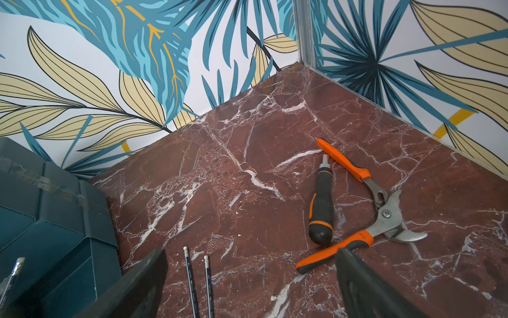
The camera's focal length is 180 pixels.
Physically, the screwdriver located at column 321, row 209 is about 15.4 cm in length.
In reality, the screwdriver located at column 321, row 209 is 3.0 cm wide.
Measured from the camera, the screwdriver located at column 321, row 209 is 26.5 cm away.
